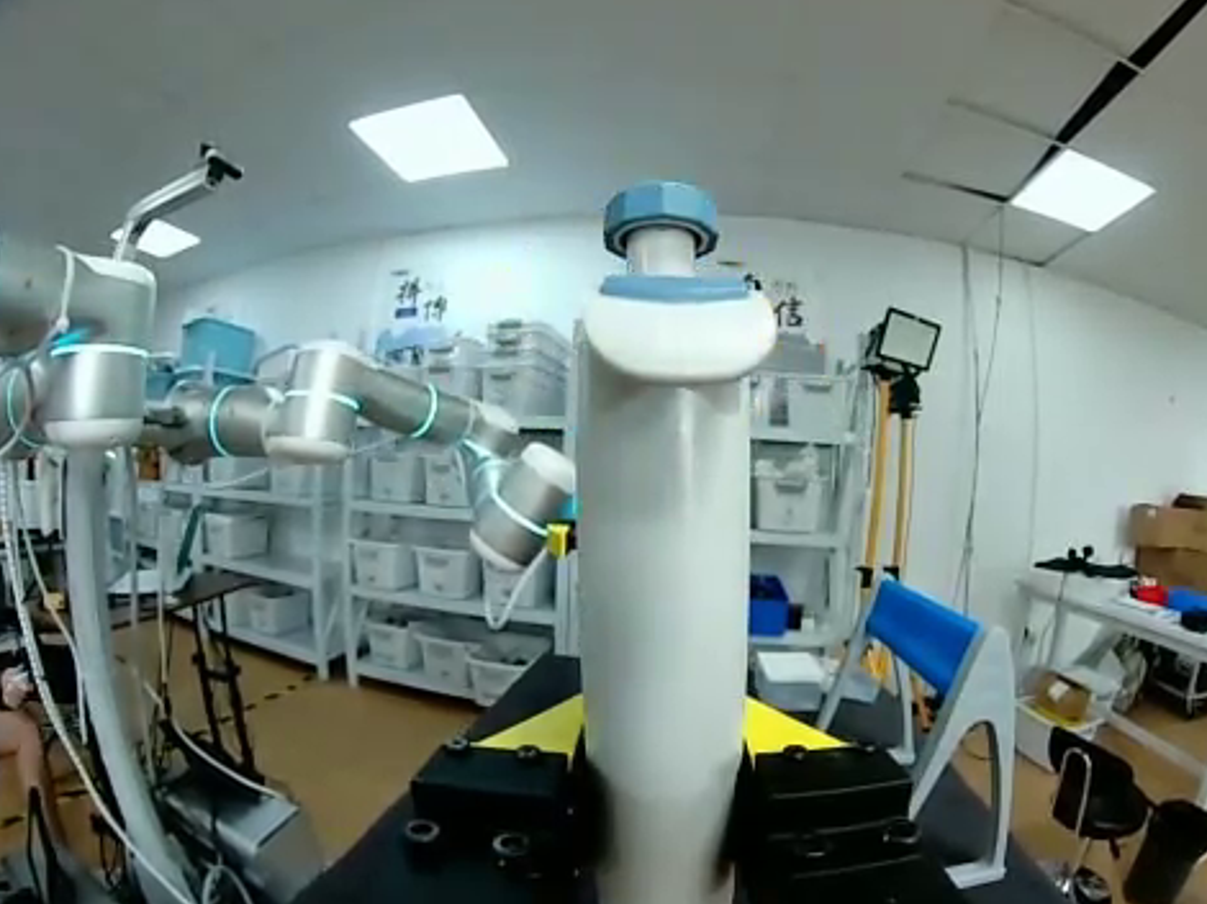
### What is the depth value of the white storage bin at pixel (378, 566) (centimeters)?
~230.7 cm.

